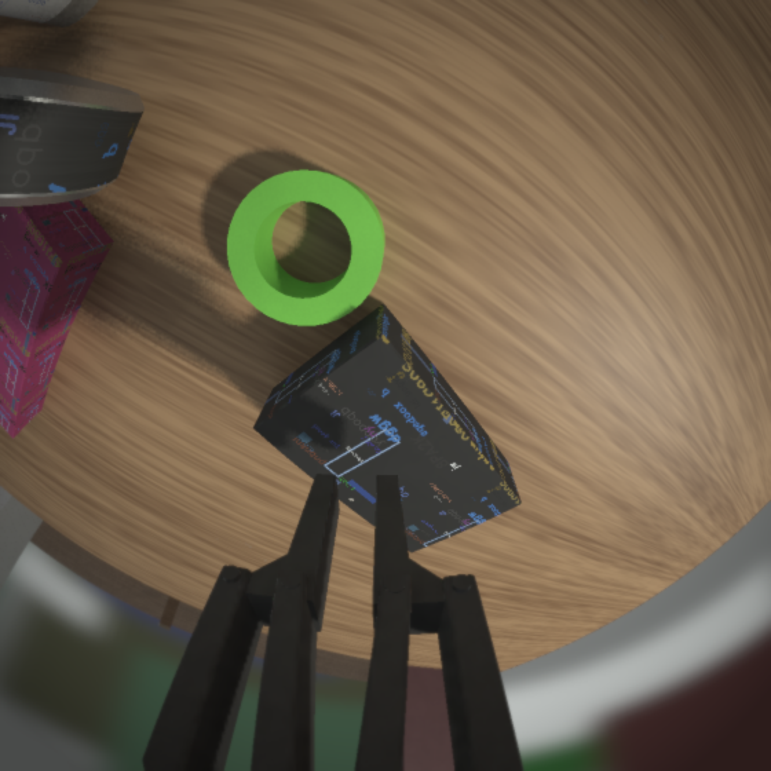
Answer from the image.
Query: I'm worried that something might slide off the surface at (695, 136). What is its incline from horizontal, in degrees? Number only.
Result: 0
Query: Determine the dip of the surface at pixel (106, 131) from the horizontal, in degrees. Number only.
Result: 87
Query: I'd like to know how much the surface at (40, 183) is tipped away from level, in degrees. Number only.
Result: 65
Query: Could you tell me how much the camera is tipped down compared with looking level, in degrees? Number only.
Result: 58
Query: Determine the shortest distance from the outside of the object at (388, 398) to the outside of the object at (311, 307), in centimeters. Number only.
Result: 0.9
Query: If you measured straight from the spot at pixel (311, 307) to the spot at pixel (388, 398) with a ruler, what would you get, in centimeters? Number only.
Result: 4.0
